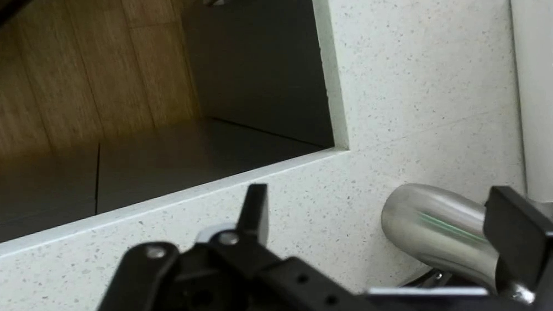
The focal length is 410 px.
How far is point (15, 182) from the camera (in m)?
0.710
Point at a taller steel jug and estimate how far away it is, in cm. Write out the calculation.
Pixel: (435, 226)
Endpoints: (431, 267), (459, 195)
Size in the image = √((459 − 431)² + (267 − 195)²) = 77 px
Physical size ≈ 8.4 cm
Distance = focal length × physical size / size in the image = 410 × 8.4 / 77 = 44.7 cm
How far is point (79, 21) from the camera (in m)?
1.113
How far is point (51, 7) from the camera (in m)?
1.080
